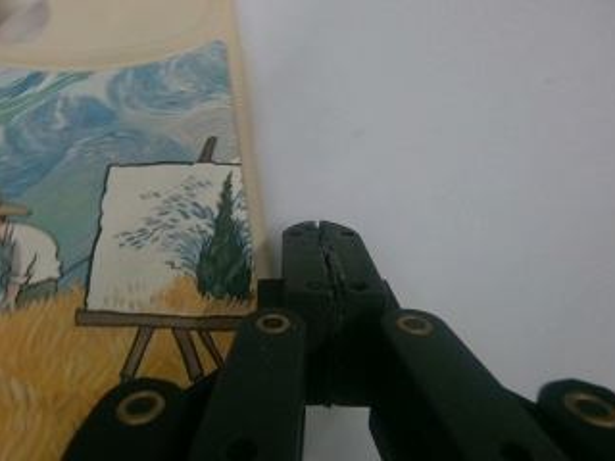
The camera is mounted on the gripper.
Query: the depth at pixel x=302, y=56?
Result: 14.2 centimeters
Query: the depth at the phone case near x=79, y=239?
Result: 11.0 centimeters
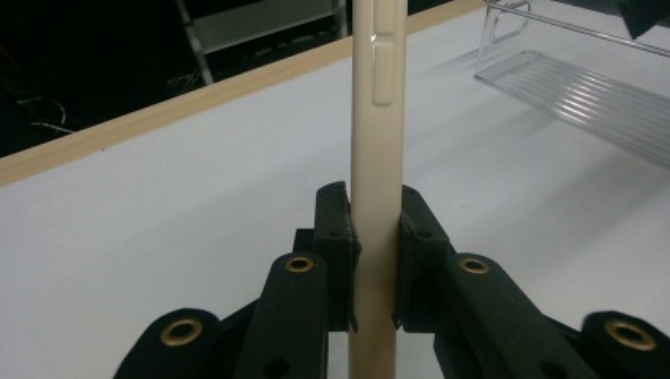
Query: the depth at pixel x=384, y=363?
Result: 8.9 centimeters
Query: the depth at the beige phone case near x=378, y=119?
Result: 8.3 centimeters
